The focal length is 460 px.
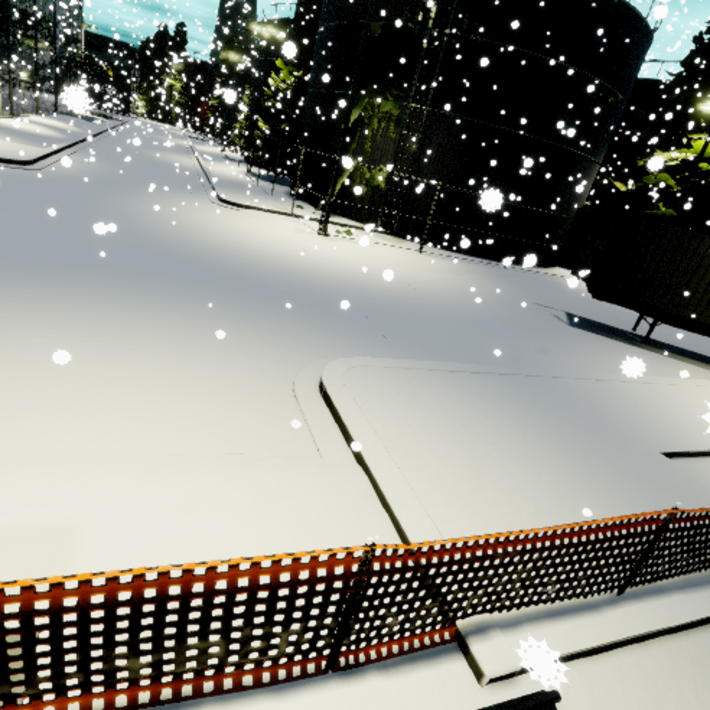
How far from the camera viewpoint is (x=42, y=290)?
325 inches

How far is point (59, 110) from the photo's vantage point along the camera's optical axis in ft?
158

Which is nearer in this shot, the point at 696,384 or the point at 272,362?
the point at 272,362

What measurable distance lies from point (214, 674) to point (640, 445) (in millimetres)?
7405

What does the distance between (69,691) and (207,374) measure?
452cm

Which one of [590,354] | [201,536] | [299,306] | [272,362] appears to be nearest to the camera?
[201,536]

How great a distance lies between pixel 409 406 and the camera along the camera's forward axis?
7037 mm

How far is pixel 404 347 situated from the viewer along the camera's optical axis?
10.1 meters

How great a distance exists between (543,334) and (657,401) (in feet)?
14.1

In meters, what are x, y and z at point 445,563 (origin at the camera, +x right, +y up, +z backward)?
(0.62, -1.45, -3.22)

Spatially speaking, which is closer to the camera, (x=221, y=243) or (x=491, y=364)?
(x=491, y=364)

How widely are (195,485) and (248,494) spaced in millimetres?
541

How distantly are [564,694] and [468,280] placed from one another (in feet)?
53.2

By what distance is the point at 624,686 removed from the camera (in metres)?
3.82

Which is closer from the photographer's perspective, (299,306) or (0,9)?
(299,306)

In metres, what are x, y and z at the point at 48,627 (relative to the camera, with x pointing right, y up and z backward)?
(-1.56, -1.38, -2.35)

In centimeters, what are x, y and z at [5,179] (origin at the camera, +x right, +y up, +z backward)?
(-1180, 591, -1541)

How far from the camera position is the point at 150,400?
602 centimetres

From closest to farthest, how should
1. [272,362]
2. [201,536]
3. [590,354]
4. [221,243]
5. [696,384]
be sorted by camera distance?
1. [201,536]
2. [272,362]
3. [696,384]
4. [590,354]
5. [221,243]

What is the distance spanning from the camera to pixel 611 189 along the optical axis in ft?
97.8

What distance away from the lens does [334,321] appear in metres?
10.5

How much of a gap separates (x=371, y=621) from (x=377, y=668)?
539 mm

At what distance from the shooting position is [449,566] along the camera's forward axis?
3.25m
